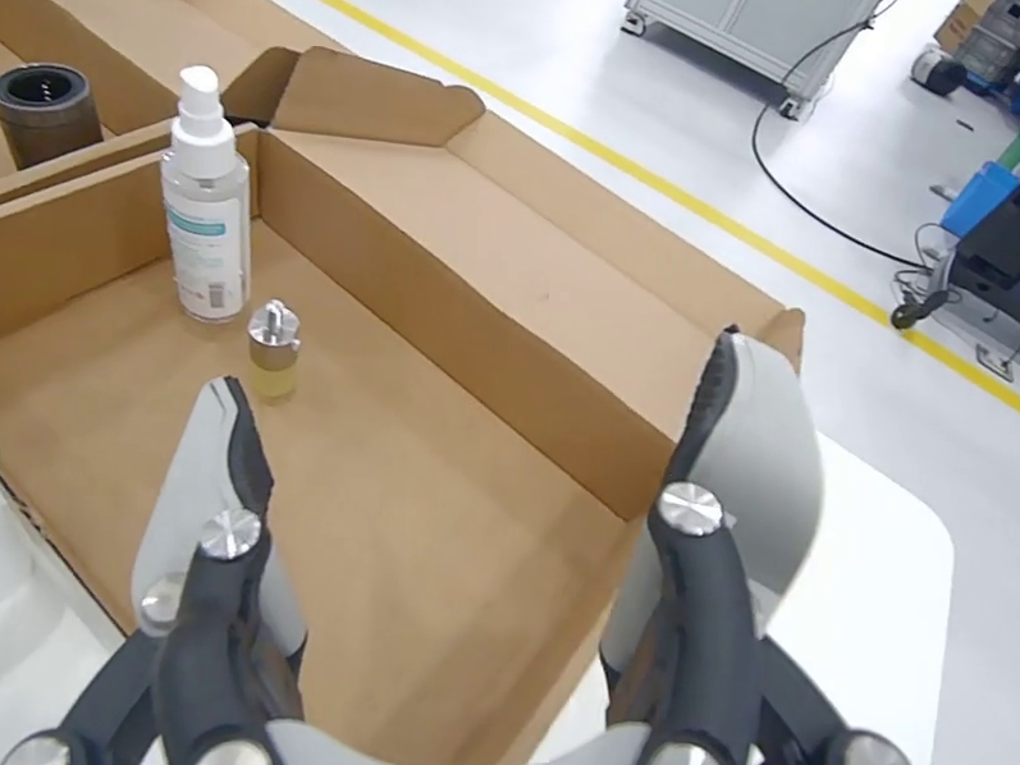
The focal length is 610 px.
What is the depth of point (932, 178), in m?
2.547
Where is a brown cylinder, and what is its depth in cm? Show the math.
Position in the image: (44, 105)
Edges: (1, 125), (92, 92)
Apparent size = √((92 - 1)² + (125 - 92)²) = 97 px
Actual size ≈ 5.1 cm
Depth = focal length × actual size / apparent size = 610 × 5.1 / 97 = 32.1 cm
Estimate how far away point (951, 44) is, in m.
3.402
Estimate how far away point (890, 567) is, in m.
0.364
